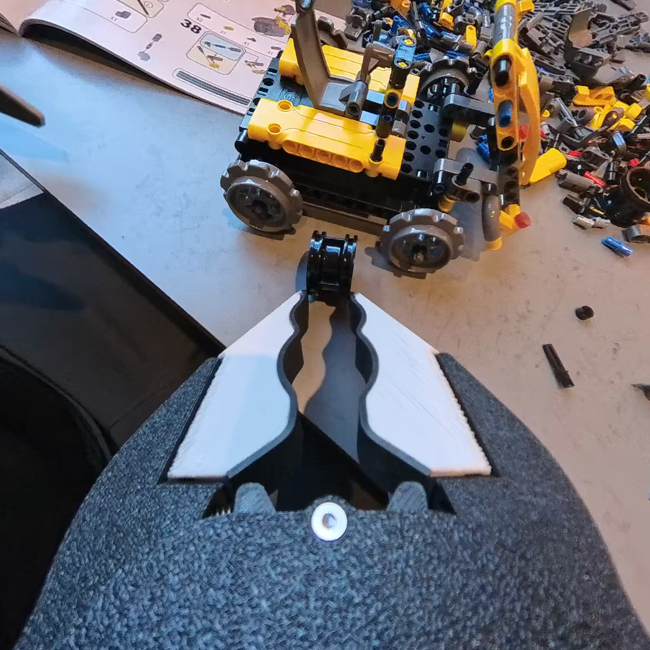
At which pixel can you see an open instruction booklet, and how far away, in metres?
[157,22], 0.203 metres

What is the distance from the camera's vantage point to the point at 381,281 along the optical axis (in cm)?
16.4

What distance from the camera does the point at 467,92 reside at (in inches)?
6.35

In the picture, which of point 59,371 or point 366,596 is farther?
point 59,371

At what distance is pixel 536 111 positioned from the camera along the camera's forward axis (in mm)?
125

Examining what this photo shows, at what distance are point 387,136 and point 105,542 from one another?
0.170 metres

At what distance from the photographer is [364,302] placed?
0.125 metres

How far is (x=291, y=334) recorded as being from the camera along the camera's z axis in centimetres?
10.5

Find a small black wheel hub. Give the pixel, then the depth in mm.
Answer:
(331,264), 135 mm

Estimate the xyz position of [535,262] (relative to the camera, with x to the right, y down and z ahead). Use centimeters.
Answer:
(12.6, -3.7, 17.8)

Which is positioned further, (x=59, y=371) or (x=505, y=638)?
(x=59, y=371)

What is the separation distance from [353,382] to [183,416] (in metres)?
0.085

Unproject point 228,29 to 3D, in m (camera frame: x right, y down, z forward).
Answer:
(-0.067, -0.207, 0.216)

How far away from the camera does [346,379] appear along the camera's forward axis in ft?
0.476

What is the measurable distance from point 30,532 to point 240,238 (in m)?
0.170

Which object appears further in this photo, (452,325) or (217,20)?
(217,20)

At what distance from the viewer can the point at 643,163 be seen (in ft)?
0.684

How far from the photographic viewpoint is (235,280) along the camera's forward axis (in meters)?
0.157
